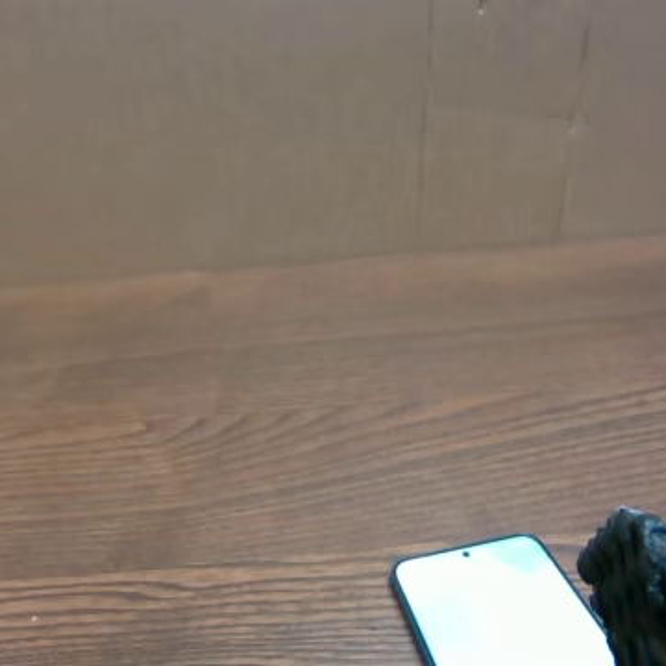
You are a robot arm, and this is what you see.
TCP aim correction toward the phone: 10 centimetres to the right and 15 centimetres down
